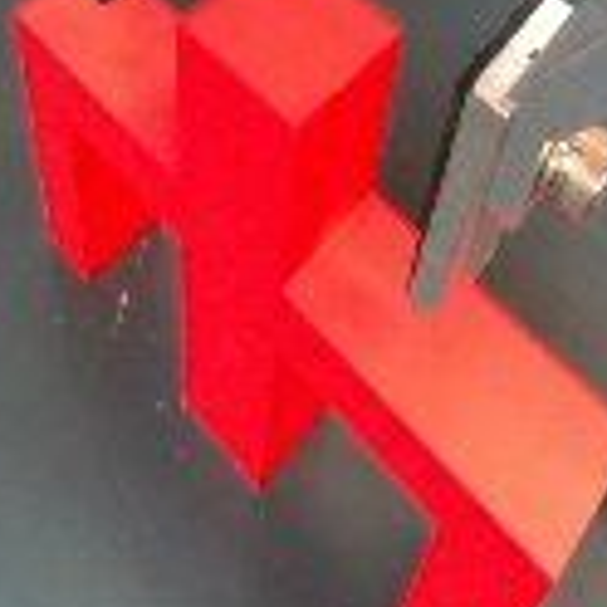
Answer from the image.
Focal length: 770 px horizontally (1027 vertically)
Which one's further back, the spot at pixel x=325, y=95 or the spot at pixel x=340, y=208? The spot at pixel x=340, y=208
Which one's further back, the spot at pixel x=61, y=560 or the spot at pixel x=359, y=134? The spot at pixel x=61, y=560
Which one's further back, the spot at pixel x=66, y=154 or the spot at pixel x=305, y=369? The spot at pixel x=66, y=154
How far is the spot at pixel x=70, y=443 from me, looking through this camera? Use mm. 209 millimeters
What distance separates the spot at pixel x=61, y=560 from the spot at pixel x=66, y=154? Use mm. 81 millimeters
